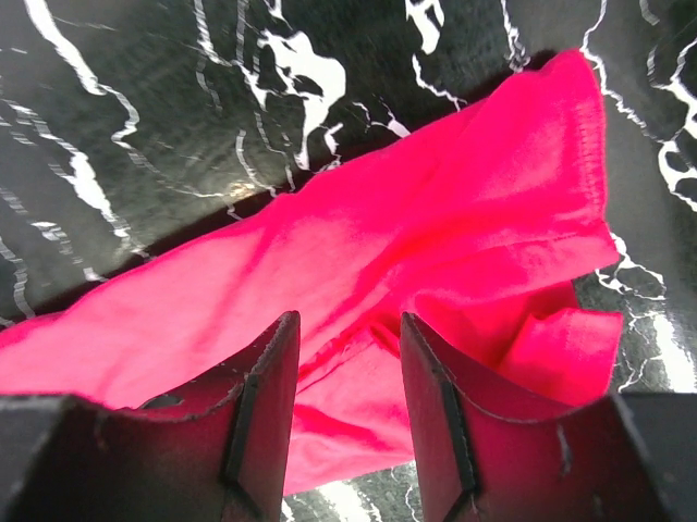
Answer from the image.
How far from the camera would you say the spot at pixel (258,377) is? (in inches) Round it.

It's 3 in away.

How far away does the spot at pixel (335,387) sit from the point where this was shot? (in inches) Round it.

9 in.

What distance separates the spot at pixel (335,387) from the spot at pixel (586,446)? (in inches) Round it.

Estimated: 8 in.

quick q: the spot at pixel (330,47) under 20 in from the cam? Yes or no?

Yes.

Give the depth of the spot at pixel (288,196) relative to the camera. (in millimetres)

Close to 182 mm.

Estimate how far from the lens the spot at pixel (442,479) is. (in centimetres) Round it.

Approximately 8 cm.

